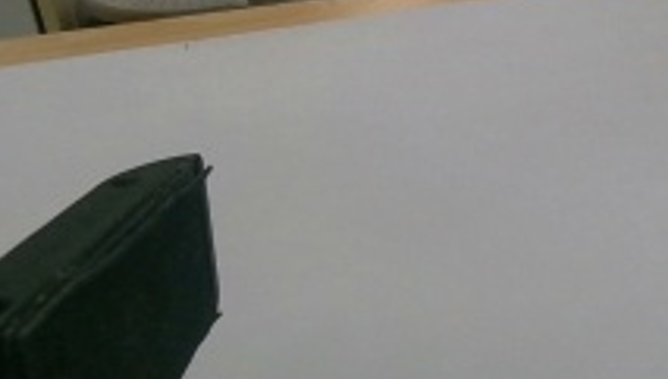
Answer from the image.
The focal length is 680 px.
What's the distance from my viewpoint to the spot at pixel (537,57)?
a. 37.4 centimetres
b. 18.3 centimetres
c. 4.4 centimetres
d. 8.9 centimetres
a.
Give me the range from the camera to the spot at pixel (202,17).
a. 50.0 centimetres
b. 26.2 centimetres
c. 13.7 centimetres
a.
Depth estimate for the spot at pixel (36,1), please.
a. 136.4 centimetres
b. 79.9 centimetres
a.
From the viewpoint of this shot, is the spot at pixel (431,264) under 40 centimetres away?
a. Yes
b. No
a.
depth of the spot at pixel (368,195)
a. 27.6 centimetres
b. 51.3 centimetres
a.
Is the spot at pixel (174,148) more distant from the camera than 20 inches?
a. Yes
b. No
b.
